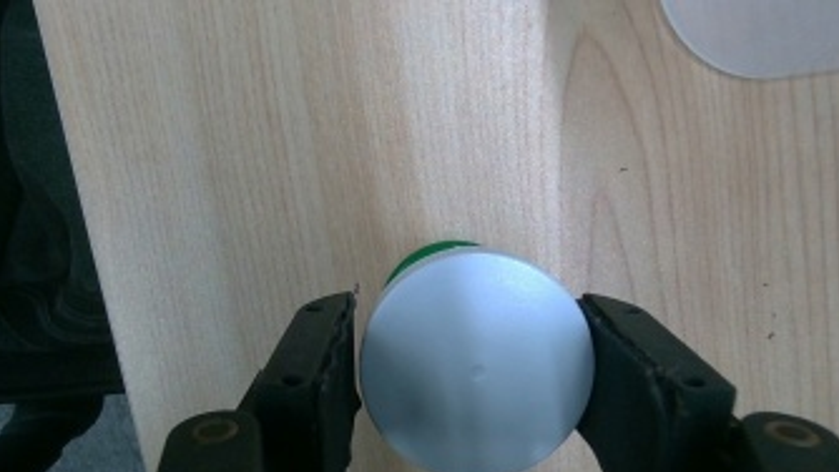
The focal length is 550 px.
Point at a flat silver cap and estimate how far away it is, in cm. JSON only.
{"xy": [473, 382], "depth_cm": 8.8}
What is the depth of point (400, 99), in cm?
13.6
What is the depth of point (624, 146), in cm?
13.8
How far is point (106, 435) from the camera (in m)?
0.73
